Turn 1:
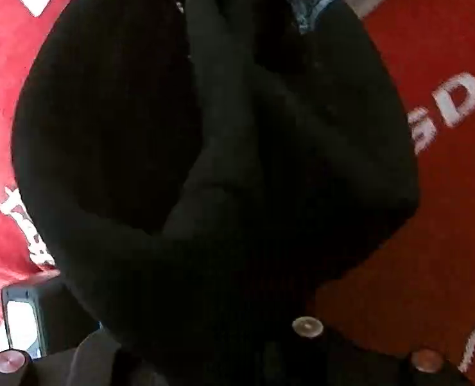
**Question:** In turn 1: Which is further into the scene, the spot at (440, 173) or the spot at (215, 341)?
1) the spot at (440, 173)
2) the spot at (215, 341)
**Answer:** 1

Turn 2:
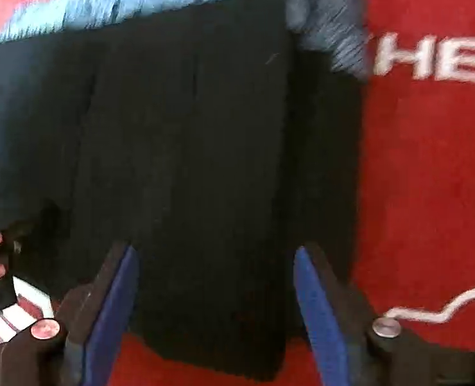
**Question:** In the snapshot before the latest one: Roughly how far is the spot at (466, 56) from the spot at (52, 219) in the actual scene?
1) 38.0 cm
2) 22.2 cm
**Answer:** 2

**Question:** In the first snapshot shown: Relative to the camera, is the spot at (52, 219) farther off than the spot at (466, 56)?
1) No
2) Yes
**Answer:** 1

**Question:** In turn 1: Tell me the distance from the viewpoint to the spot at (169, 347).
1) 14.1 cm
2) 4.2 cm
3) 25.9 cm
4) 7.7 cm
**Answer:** 4

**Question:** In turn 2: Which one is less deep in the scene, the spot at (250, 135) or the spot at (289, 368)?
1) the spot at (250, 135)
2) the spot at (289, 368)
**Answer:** 1

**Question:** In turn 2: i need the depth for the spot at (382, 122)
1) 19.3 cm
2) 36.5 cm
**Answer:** 1

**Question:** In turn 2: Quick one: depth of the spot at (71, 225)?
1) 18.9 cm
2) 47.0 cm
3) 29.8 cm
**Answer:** 1

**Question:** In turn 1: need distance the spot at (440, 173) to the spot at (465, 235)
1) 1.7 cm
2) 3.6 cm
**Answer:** 2

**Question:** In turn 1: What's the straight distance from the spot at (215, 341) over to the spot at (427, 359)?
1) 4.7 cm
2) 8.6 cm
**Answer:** 1

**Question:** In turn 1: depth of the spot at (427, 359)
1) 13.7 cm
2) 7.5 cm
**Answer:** 2

